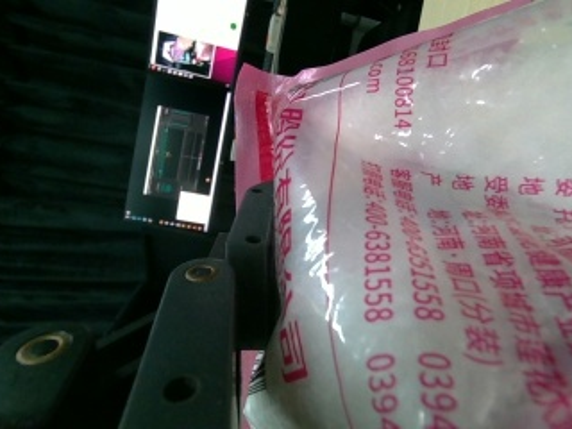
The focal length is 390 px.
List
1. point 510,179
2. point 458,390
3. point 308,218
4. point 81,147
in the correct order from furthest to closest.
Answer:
point 81,147 → point 510,179 → point 308,218 → point 458,390

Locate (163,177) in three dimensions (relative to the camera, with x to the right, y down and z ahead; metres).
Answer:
(-0.491, -0.148, 1.598)

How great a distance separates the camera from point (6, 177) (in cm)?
189.4

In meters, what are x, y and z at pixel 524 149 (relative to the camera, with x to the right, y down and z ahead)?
(0.072, -0.020, 0.113)

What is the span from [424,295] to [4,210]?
90.05 inches

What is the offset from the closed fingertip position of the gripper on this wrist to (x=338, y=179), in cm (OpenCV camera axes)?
(-0.4, -1.6, -1.8)

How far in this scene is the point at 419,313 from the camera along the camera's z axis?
0.068 metres

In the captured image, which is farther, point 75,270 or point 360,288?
point 75,270

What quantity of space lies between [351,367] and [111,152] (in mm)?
2073

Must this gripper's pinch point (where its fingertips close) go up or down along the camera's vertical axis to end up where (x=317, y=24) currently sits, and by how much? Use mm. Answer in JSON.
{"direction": "up", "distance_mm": 563}

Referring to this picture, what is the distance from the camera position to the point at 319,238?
0.083 metres

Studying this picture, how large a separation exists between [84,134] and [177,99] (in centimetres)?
62.9

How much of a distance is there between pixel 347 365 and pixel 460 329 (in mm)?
21

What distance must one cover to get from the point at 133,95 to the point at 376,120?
2.006m

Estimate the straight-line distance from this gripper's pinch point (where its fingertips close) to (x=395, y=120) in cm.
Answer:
4.2

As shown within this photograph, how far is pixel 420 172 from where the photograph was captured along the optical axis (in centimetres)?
11.4

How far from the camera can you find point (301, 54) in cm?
110.3

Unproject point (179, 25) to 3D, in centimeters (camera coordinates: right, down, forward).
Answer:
(-41.4, -73.9, 154.0)

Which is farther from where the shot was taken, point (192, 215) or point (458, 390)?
point (192, 215)

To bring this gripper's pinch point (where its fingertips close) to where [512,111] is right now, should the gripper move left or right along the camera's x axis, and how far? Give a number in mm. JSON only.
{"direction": "right", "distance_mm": 54}

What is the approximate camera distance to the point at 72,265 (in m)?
1.967

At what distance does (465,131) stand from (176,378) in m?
0.108

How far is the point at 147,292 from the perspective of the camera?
189.2 centimetres

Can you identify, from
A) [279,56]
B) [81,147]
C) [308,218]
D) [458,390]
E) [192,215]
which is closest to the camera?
[458,390]

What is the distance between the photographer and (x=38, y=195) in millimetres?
1920

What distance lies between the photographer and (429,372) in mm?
62

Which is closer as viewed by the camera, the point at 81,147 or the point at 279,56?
the point at 279,56
